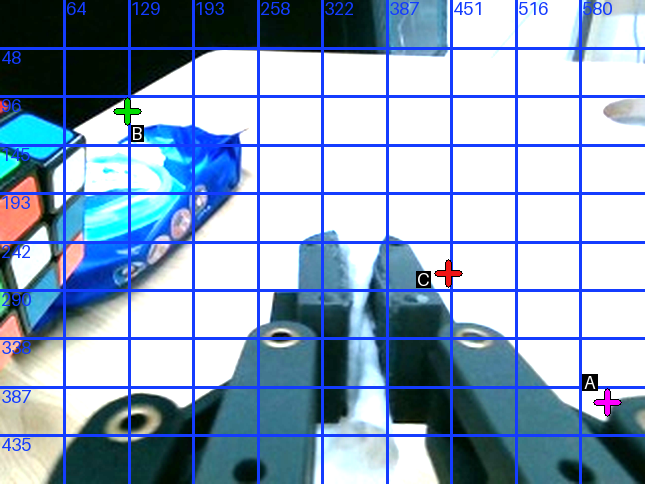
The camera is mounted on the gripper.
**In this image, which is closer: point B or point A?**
point A

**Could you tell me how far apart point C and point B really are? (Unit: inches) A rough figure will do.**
20 inches

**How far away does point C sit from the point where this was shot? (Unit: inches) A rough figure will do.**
5 inches

